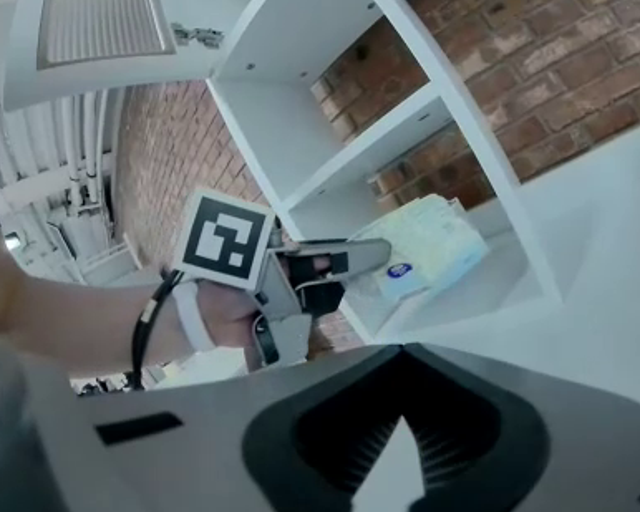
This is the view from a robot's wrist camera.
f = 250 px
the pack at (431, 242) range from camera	24.3 centimeters
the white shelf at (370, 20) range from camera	34.1 centimeters
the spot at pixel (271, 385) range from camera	7.8 centimeters
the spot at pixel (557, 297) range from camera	17.7 centimeters
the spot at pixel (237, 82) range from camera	38.2 centimeters
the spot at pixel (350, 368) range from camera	9.2 centimeters
